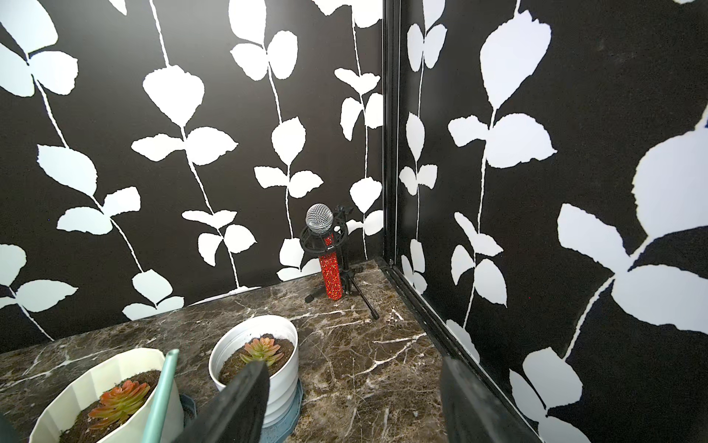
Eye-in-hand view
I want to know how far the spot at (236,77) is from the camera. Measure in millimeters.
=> 521mm
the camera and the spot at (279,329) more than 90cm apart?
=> no
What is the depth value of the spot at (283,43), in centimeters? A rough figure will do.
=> 53cm
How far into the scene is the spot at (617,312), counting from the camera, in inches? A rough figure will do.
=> 11in
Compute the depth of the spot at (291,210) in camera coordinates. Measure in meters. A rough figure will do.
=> 0.67m
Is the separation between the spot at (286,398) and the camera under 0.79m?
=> yes
